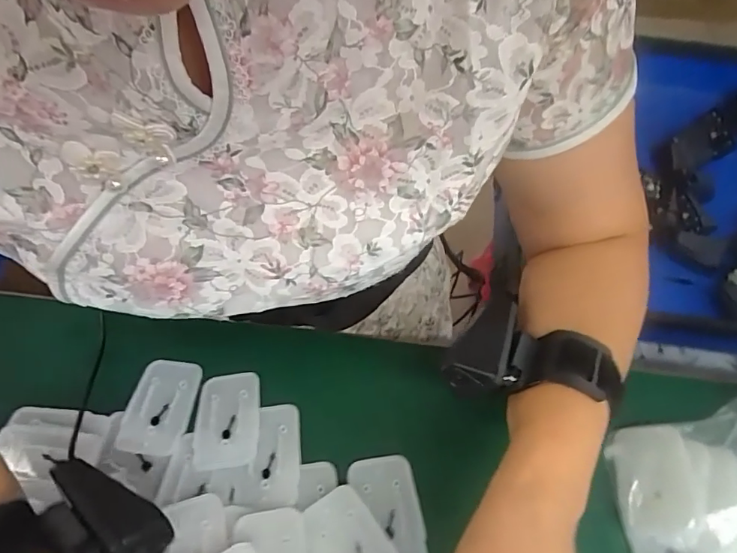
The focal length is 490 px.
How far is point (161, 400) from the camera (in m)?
0.353
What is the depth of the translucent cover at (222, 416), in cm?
35.1
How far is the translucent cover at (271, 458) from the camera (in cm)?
33.6
